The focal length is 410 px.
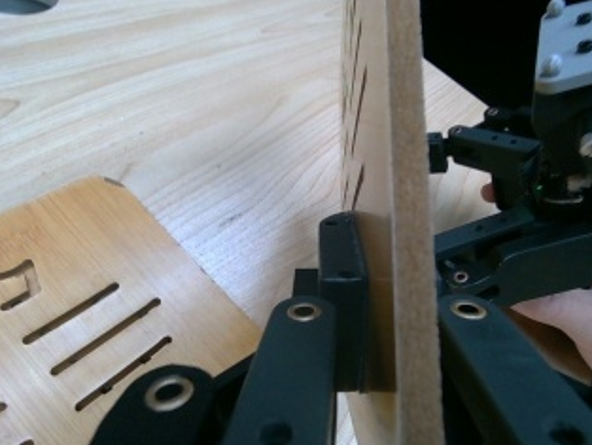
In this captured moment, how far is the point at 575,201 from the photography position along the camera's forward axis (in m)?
0.146

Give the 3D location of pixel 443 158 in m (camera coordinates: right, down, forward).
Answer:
(0.083, -0.036, 0.226)

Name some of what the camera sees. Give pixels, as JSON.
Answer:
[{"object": "slotted board", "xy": [381, 139]}]

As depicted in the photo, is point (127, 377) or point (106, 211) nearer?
point (127, 377)

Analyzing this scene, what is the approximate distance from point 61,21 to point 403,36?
0.850 ft

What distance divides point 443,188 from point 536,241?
4.90 inches

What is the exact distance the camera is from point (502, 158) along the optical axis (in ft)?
0.634

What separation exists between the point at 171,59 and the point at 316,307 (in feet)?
0.769

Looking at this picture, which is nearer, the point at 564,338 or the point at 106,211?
the point at 106,211

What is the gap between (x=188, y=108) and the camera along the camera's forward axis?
24.0 cm

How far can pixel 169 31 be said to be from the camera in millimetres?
277

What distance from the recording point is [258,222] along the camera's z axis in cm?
20.7

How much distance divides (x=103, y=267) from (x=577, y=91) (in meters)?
0.178

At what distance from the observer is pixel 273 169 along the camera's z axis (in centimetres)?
23.1

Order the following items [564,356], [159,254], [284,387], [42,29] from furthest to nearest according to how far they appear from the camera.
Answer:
[42,29], [564,356], [159,254], [284,387]

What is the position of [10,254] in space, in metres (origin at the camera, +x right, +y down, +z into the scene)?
(-0.105, 0.012, 0.157)

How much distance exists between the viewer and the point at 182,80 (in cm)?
25.3

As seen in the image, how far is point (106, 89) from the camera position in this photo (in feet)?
0.758
